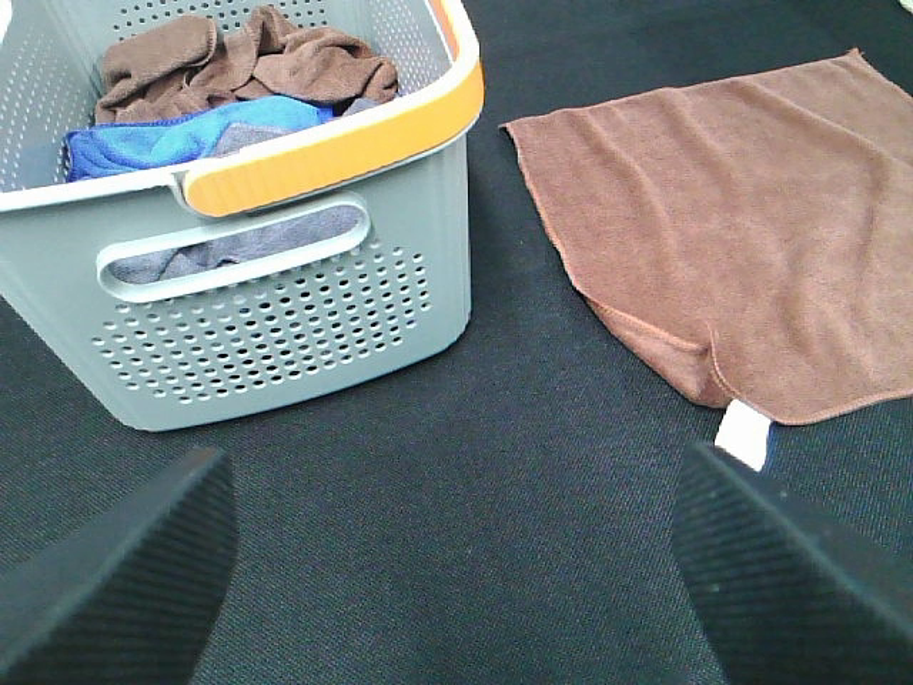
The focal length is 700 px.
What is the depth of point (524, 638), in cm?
33.8
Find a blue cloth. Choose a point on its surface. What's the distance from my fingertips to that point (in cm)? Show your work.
Where the fingertips would meet: pixel (453, 496), depth: about 12.1 cm
Blue cloth: pixel (173, 136), depth: about 49.8 cm
Forward = object depth - fingertip depth = 49.8 - 12.1 = 37.7 cm
Right of the fingertips: about -19.7 cm
Down from the fingertips: about -15.4 cm
Straight-line distance = sqrt(forward^2 + right^2 + down^2) = sqrt(37.7^2 + (-19.7)^2 + (-15.4)^2) = 45.2 cm
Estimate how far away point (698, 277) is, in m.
0.478
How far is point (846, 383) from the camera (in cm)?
41.5
